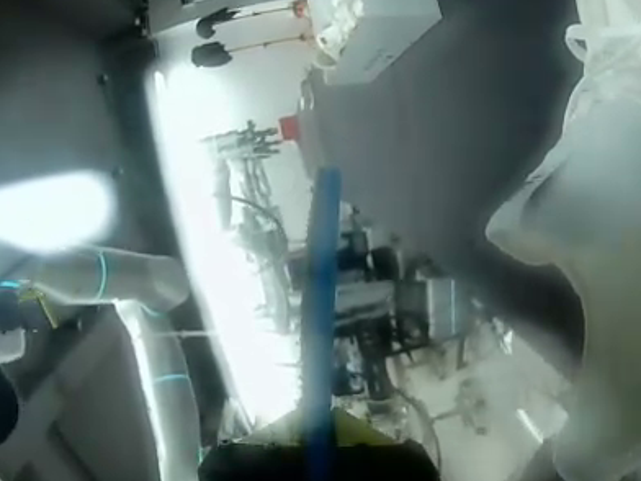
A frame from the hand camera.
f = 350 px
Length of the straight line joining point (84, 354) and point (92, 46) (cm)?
Around 409.0 cm
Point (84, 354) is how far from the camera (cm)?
Around 219.4 cm
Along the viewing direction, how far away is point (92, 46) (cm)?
Around 348.5 cm
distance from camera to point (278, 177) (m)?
Around 4.326 m
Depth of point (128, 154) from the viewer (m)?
Around 4.347 m
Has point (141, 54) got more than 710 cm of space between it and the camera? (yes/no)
No
